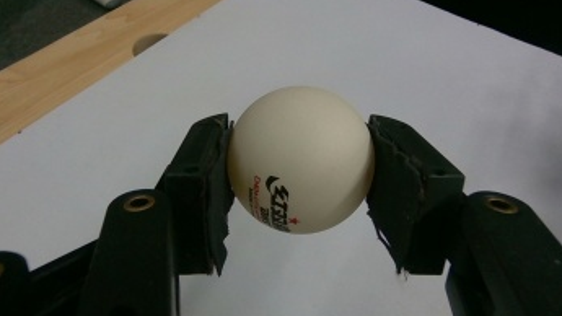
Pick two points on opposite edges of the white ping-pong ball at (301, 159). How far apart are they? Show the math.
True size ≈ 3.6 cm
Opposite edges: (227, 159), (373, 159)
Size in pixels = 373 - 227 = 146 px
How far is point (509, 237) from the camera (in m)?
0.06
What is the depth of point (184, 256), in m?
0.08
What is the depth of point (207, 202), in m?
0.08
